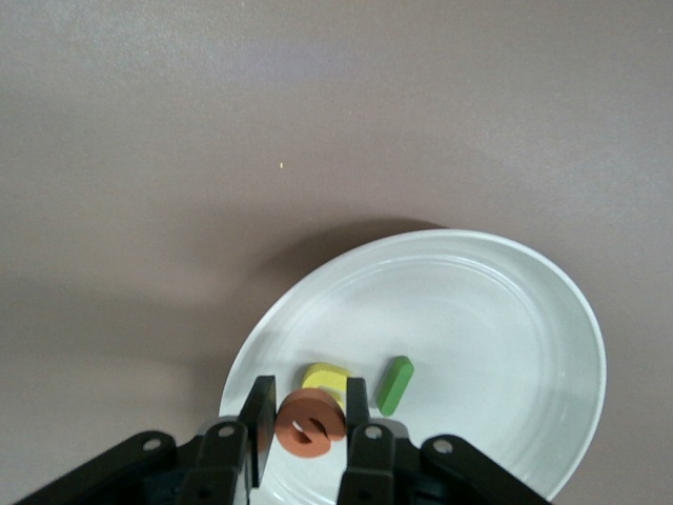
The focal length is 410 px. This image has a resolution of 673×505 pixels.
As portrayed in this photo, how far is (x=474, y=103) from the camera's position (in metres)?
0.190

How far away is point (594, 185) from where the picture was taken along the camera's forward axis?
210 millimetres

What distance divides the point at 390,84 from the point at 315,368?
0.140m

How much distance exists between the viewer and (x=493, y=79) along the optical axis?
18.8 cm

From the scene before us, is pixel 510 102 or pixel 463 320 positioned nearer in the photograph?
pixel 510 102

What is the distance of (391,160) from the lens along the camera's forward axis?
0.627 feet

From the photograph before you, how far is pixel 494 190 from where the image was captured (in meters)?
0.202

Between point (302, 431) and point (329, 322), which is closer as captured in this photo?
point (302, 431)

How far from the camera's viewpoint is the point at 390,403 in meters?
0.214

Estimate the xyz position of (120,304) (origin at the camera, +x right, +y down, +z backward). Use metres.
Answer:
(-0.103, 0.024, -0.191)

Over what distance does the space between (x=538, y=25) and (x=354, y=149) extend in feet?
0.333

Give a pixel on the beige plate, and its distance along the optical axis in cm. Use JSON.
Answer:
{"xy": [505, 317], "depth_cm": 21.4}

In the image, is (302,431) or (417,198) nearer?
(302,431)

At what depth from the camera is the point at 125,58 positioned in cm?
16.5

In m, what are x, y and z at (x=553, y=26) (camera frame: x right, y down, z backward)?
(0.099, -0.105, -0.185)

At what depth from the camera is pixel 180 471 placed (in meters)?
0.107

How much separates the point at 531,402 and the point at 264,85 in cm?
21.9

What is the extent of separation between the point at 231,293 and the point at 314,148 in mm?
79
